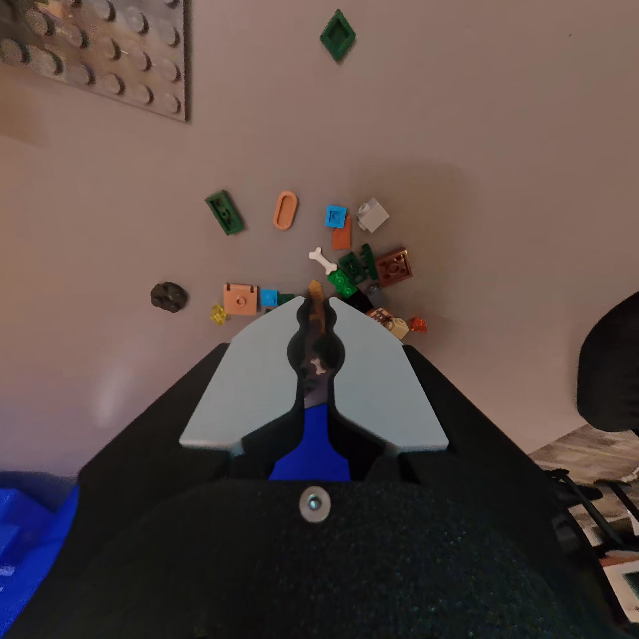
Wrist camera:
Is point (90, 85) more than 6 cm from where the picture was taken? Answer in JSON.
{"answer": true}
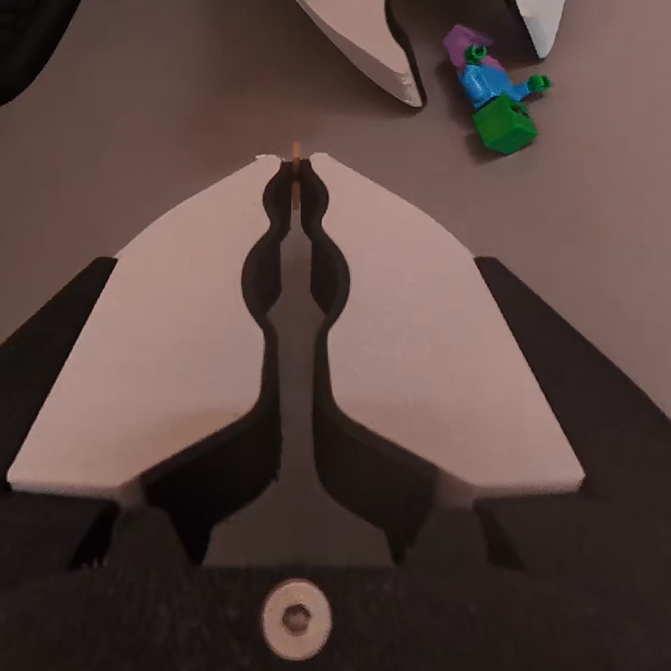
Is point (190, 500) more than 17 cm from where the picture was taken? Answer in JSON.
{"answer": false}
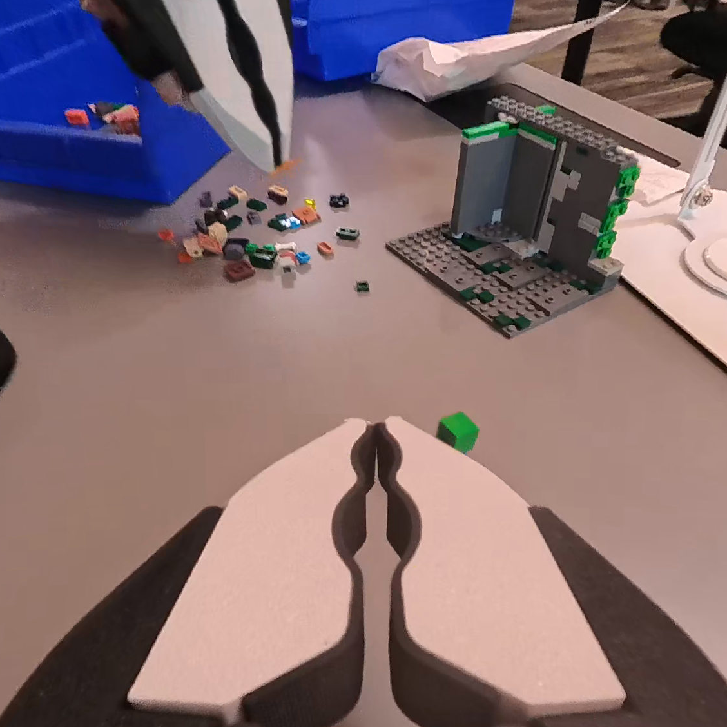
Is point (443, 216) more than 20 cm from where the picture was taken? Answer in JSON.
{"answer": true}
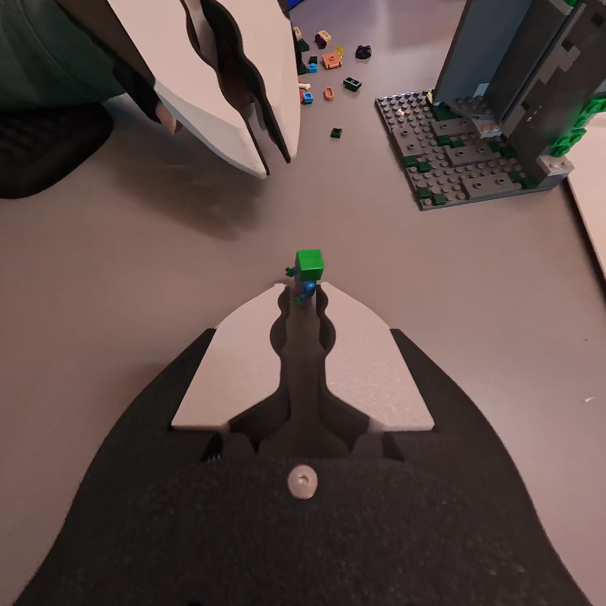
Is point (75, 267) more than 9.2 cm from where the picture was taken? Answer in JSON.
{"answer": true}
